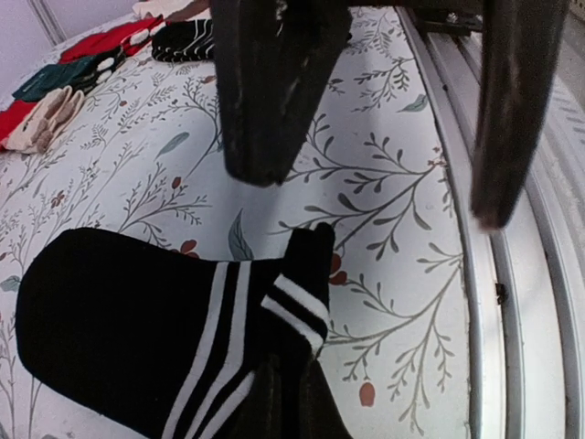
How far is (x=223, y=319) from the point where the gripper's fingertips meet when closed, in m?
0.032

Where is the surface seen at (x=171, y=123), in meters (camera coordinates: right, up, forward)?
(-0.080, 0.062, 0.195)

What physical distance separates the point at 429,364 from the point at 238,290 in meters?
0.076

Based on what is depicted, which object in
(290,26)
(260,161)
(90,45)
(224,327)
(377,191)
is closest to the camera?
(260,161)

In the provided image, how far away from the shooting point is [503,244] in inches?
4.45

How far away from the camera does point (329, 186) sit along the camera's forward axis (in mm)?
144

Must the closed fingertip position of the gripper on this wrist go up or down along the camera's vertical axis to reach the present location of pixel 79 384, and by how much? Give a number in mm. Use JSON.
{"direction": "down", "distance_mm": 19}

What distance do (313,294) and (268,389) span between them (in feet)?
0.106

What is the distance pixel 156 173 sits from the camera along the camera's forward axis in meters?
0.169

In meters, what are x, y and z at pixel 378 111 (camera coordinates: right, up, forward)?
(0.052, 0.061, 0.170)

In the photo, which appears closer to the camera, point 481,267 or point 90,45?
point 481,267

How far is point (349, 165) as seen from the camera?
0.488ft

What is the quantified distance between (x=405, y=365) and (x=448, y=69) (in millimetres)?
198

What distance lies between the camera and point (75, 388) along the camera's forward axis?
9.6cm

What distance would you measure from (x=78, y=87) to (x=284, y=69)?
0.290 metres

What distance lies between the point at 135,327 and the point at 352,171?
0.119 meters

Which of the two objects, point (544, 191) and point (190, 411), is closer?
point (190, 411)

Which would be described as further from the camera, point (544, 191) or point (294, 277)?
point (544, 191)

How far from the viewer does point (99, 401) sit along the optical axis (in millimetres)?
93

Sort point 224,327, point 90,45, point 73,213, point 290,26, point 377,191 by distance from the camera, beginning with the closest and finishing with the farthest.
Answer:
point 290,26
point 224,327
point 377,191
point 73,213
point 90,45

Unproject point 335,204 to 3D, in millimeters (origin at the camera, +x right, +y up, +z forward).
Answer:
(20, 5, 138)

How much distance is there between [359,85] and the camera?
0.614 ft

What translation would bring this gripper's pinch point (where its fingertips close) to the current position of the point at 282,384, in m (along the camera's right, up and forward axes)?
(-0.002, 0.005, -0.016)

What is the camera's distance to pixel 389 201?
5.27 inches

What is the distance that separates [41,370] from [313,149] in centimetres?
17.6

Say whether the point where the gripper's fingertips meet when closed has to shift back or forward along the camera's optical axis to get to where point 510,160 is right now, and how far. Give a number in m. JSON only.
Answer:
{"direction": "back", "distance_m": 0.057}

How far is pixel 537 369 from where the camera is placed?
81 millimetres
